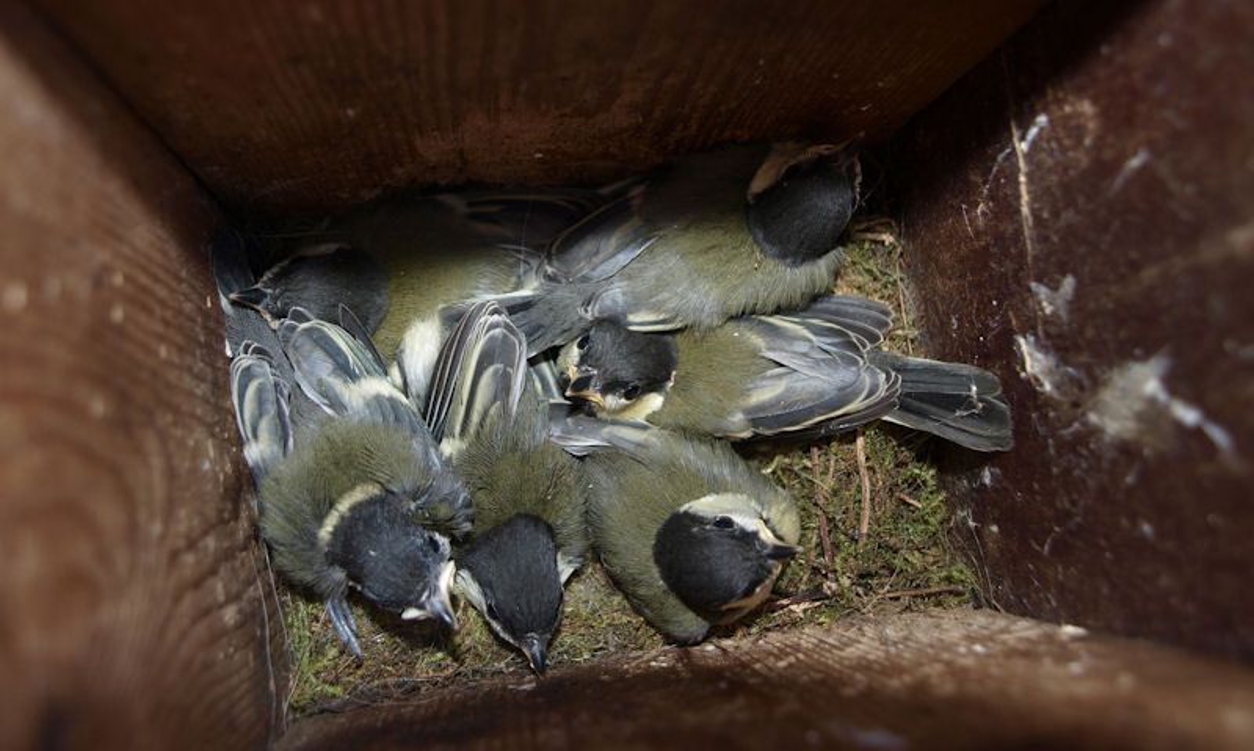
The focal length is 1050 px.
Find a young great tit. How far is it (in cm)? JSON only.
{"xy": [784, 380], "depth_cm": 23.7}
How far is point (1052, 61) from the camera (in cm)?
18.8
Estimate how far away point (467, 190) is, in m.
0.233
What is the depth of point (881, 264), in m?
0.251
